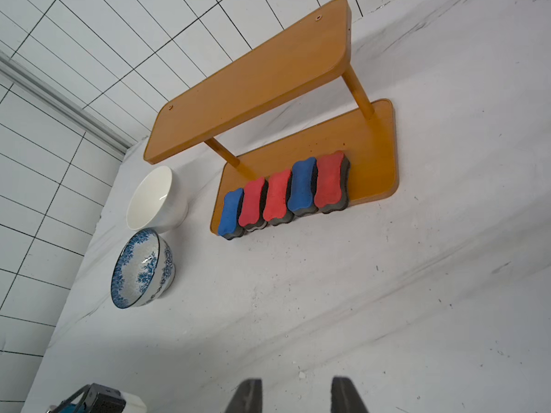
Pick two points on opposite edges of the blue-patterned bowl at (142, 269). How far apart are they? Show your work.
True size ≈ 12.5 cm
Edges: (112, 301), (167, 243)
Size in pixels = √((167 − 112)² + (301 − 243)²) = 80 px
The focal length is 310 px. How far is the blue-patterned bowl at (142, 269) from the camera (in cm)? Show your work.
Distance from the camera = focal length × true size ÷ size in pixels = 310 × 12.5 ÷ 80 = 48.4 cm
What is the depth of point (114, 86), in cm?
74.8
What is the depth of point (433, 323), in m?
0.273
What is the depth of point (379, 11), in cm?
50.9
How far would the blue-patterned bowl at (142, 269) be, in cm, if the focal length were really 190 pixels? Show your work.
Distance from the camera = focal length × true size ÷ size in pixels = 190 × 12.5 ÷ 80 = 29.7 cm
